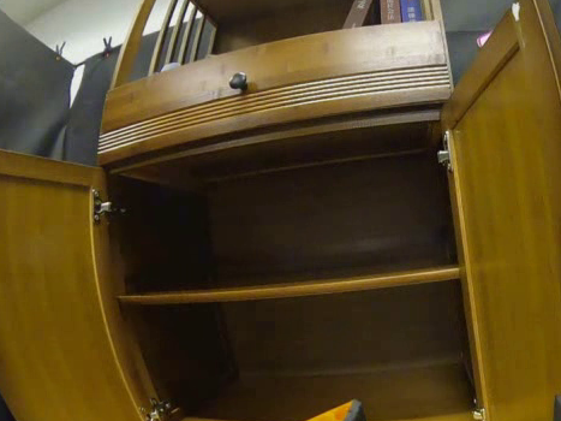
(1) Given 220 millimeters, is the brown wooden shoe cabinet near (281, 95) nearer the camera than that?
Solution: No
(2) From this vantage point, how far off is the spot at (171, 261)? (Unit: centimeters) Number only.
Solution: 78.0
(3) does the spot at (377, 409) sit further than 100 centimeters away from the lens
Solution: No
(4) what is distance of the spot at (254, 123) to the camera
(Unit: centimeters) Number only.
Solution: 53.2
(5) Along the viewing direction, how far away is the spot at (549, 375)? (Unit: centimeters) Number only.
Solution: 20.1
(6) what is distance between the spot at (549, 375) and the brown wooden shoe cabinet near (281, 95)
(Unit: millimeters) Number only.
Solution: 495
